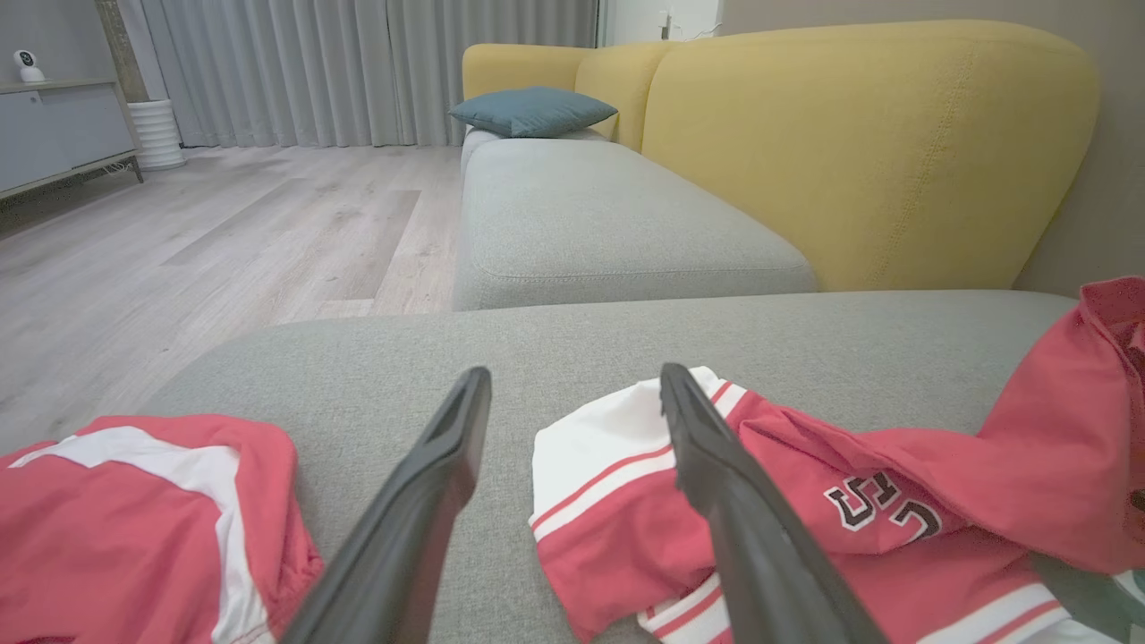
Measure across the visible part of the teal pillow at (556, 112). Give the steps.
True span ≈ 66.0 cm
Opposite edges: (449, 112), (616, 112)
Apparent span = 616 - 449 = 167 px
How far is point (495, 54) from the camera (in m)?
2.446
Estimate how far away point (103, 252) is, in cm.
141.5
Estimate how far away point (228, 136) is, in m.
3.085
